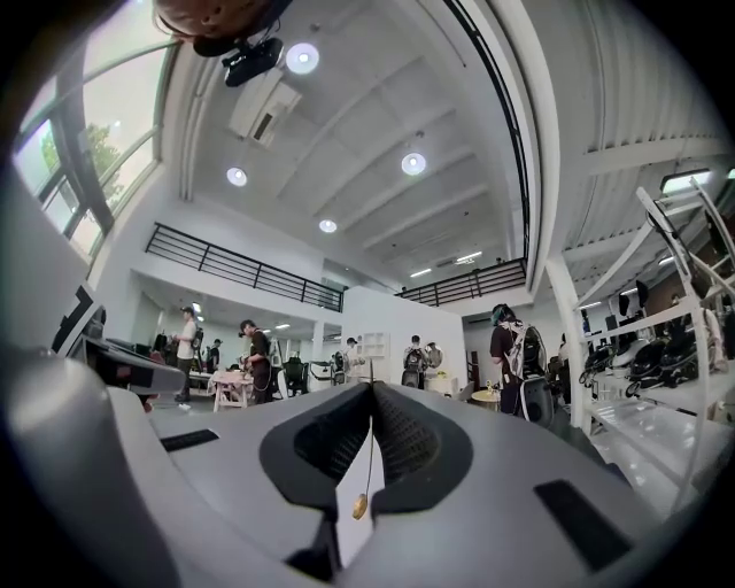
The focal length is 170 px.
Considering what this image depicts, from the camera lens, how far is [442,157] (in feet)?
14.420

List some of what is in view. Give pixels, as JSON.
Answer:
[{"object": "spoon", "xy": [362, 502]}]

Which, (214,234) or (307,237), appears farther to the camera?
(307,237)

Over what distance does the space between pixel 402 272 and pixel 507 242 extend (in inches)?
233.48

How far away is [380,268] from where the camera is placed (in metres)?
9.454

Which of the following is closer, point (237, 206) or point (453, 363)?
point (453, 363)

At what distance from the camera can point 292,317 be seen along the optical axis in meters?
5.508

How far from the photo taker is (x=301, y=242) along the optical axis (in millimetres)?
6258

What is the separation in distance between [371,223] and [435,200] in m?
2.794

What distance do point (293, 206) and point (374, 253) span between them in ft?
14.973

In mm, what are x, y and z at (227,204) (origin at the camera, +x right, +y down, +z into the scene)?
(-4710, -2962, 4354)

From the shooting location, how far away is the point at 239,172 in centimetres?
335.3

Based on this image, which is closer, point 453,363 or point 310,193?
point 453,363

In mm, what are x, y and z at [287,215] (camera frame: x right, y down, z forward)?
(-3224, -3069, 5949)

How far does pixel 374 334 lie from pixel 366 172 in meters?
5.243

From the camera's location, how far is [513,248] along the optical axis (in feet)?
20.783

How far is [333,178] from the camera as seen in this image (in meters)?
5.135

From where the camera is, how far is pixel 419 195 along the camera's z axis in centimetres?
581.1
